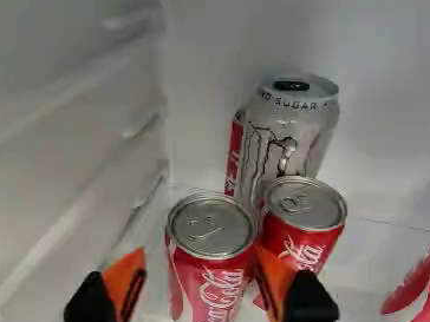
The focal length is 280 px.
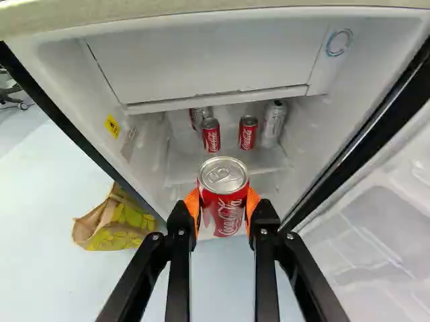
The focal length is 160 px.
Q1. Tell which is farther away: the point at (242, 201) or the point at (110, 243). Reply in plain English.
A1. The point at (110, 243) is more distant.

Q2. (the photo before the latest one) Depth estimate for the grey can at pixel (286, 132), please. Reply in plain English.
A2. 8.0 inches from the camera.

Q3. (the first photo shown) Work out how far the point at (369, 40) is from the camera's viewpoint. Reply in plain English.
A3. Its depth is about 10.9 inches.

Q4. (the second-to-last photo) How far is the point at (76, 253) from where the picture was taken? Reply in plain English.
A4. About 7.8 inches from the camera.

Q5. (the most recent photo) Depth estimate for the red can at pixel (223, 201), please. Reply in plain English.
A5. Depth: 6.4 inches.

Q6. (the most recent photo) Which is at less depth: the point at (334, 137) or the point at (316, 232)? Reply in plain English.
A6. It's the point at (334, 137).

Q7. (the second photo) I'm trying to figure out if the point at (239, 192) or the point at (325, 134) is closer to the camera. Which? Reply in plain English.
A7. The point at (239, 192) is closer.

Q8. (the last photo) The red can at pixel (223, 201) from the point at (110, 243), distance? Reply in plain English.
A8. Close to 27.8 inches.

